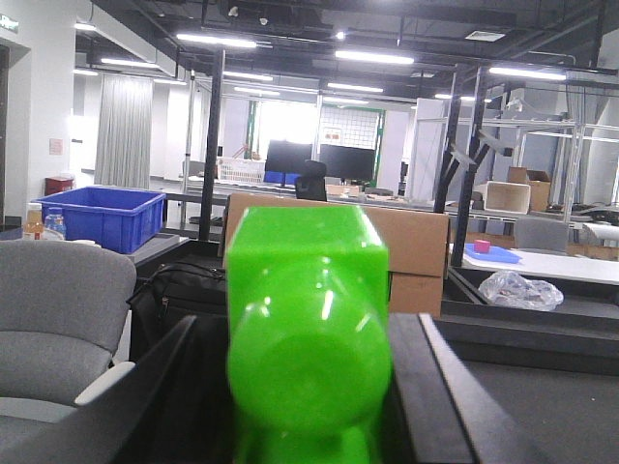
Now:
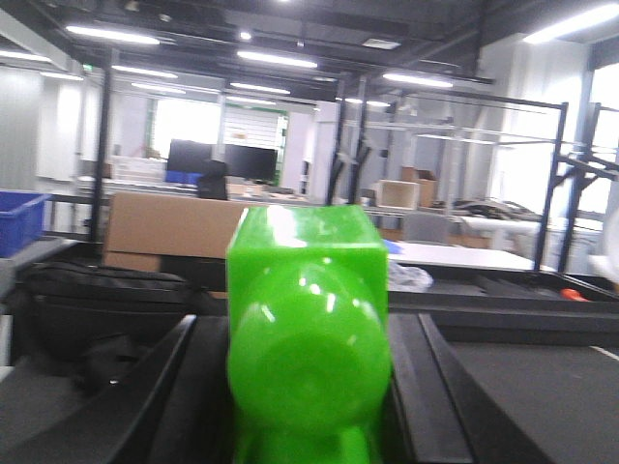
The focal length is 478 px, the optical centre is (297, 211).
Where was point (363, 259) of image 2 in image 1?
moved
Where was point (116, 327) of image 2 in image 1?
hidden
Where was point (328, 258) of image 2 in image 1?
moved
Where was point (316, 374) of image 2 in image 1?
moved
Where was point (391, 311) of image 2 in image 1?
[513, 329]
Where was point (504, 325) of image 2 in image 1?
out of view
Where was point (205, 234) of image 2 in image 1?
hidden
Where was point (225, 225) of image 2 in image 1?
hidden
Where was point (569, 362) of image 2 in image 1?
out of view
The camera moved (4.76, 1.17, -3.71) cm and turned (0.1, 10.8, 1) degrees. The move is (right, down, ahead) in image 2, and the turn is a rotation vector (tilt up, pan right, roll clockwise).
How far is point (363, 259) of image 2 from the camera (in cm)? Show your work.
Match in image 1: it moved, so can't triangulate
Estimated depth ~ 9.3 cm
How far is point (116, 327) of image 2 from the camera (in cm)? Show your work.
Match in image 1: hidden, so can't triangulate
Estimated depth ~ 81.0 cm
